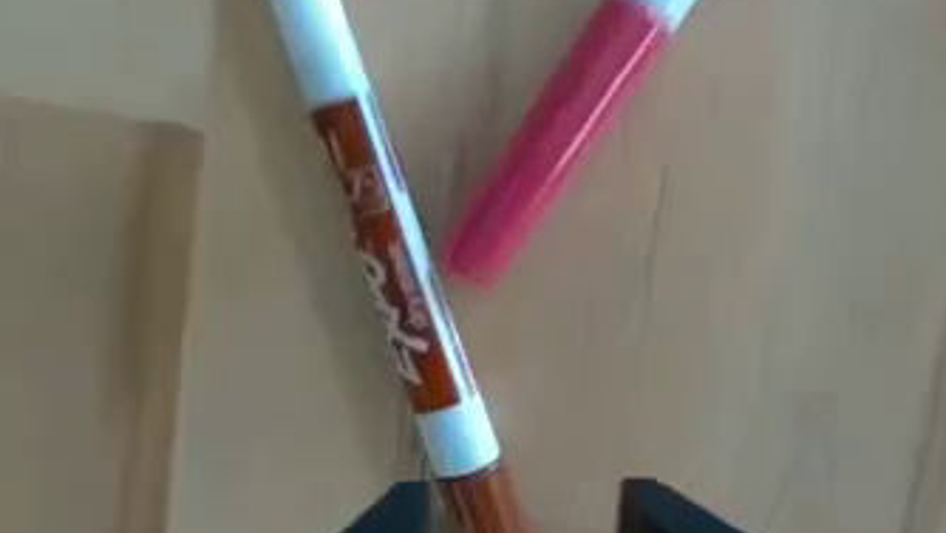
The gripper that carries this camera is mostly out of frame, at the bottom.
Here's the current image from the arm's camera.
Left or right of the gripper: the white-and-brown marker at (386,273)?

left

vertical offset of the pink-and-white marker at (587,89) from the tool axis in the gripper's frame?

up: 4.5 centimetres

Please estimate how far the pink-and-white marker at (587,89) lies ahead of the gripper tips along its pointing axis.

about 4.2 centimetres

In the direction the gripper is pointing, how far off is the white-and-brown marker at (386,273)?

about 3.7 centimetres

